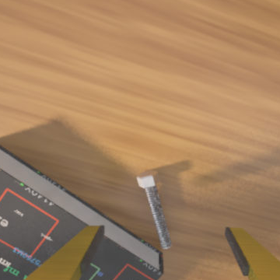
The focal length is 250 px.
Question: What's the sideways correction so the jaws line up with the book at [22, 233] (m)?
Answer: left 0.087 m

Question: What's the sideways correction so the jaws line up with the bolt at [149, 184] (m)?
Answer: left 0.010 m

Question: camera view, up or down, to get the fingers pointed at the bolt at [149, 184]
Answer: up

Question: How much farther forward along the gripper's axis is the bolt at [149, 184] than the fingertips (m)?
Answer: approximately 0.019 m

Question: How far must you still advance to be level with the book at [22, 233] (m)?
Answer: approximately 0.006 m

